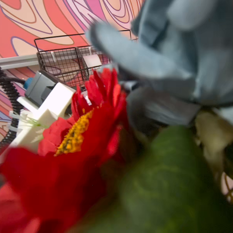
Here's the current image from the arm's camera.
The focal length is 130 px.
Prompt: Check whether the spot at x=67, y=92 lies at a greater depth than the spot at x=54, y=68.
(A) No
(B) Yes
Response: A

Prompt: Check whether the spot at x=2, y=76 lies at a greater depth than the spot at x=14, y=68.
(A) Yes
(B) No
Response: B

Prompt: The spot at x=2, y=76 to the spot at x=80, y=28, how far?
(A) 46.0 cm
(B) 67.2 cm
(C) 143.1 cm
(D) 98.0 cm
Response: A

Prompt: How far is the spot at x=14, y=68 located from the spot at x=48, y=35?
(A) 59.3 cm
(B) 30.0 cm
(C) 15.2 cm
(D) 117.1 cm
Response: C

Prompt: How far away from the viewer does the spot at x=45, y=41 sit?
(A) 11.0 cm
(B) 48.3 cm
(C) 23.1 cm
Response: B

Prompt: The spot at x=48, y=35 is less than 31 cm from camera, true?
(A) Yes
(B) No
Response: B

